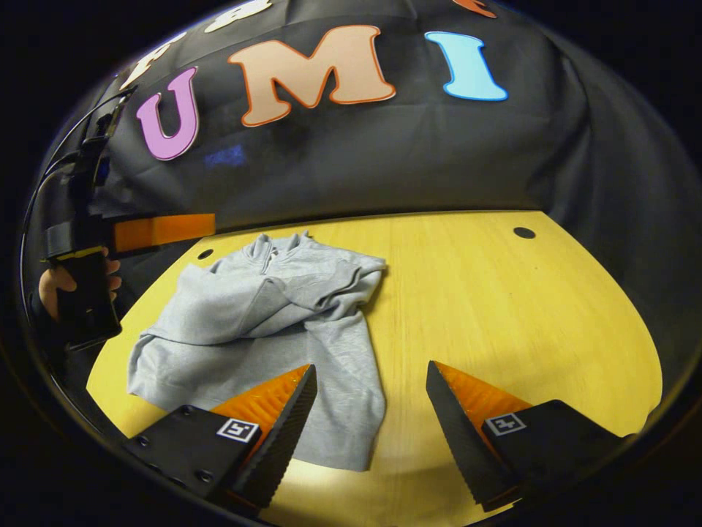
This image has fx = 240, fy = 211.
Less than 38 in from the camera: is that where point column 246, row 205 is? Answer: Yes
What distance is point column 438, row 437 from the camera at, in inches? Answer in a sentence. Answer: Along the camera's viewing axis, point column 438, row 437 is 6.2 in out.
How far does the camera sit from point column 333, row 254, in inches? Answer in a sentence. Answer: Point column 333, row 254 is at a depth of 17.9 in.
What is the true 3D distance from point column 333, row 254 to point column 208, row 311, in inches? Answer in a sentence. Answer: Point column 333, row 254 and point column 208, row 311 sit about 10.3 in from each other.
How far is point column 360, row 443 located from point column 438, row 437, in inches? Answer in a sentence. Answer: Point column 438, row 437 lies at a distance from point column 360, row 443 of about 3.0 in.
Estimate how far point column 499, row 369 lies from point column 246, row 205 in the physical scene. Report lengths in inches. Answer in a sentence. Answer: The Euclidean distance from point column 246, row 205 to point column 499, row 369 measures 29.3 in.
